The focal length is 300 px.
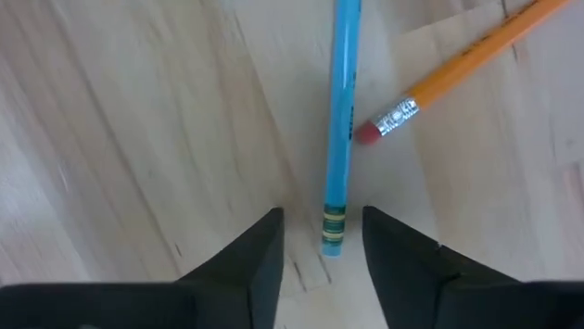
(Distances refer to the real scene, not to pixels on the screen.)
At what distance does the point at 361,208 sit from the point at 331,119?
0.110 feet

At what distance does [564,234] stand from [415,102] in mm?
77

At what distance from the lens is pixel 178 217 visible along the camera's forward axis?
0.348 ft

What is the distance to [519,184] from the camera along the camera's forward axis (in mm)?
103

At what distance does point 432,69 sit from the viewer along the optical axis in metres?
0.095

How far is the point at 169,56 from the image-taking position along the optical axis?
95 millimetres

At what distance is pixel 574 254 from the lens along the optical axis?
0.109 meters

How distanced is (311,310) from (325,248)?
2.9 centimetres

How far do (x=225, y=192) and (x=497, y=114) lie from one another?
0.311ft

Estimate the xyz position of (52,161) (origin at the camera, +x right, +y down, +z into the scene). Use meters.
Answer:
(-0.081, -0.001, 0.102)

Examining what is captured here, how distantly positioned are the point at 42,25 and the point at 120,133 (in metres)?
0.039

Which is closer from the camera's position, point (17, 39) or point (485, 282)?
point (485, 282)

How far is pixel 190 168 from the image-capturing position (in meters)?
0.102

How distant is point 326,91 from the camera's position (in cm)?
9.7

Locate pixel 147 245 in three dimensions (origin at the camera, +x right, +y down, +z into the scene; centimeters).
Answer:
(-5.2, 2.9, 10.8)

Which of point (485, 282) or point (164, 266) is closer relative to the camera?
point (485, 282)

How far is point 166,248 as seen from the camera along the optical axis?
0.356 feet

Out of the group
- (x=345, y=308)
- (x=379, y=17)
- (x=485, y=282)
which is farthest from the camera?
(x=345, y=308)

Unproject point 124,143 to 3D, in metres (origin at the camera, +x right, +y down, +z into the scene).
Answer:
(-0.056, -0.007, 0.100)

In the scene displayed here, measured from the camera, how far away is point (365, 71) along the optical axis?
0.095 m

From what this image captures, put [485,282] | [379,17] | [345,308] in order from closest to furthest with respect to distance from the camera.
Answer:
[485,282]
[379,17]
[345,308]
